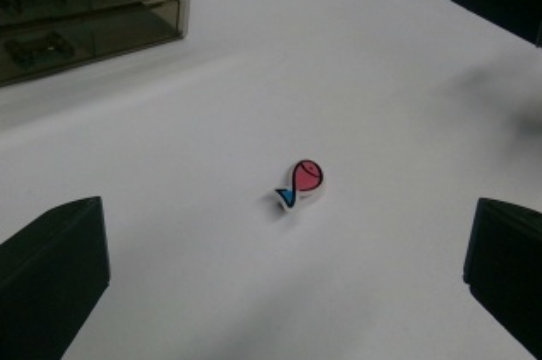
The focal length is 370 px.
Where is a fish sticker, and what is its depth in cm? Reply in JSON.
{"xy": [305, 190], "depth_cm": 22.4}
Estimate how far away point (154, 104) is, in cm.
25.5
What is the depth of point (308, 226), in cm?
21.8
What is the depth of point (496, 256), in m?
0.08
